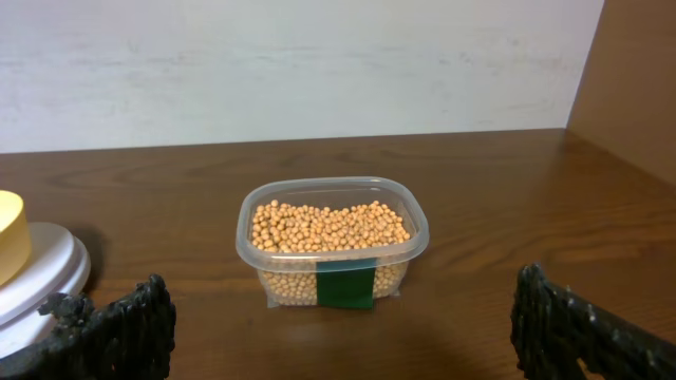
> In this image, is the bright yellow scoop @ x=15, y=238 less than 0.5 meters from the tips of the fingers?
Yes.
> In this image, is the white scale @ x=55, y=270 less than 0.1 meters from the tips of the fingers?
No.
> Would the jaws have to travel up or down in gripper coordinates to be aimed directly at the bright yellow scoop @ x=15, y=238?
Down.
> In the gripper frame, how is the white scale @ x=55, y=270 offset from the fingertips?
0.236 meters left, 0.111 meters down and 0.158 meters forward.
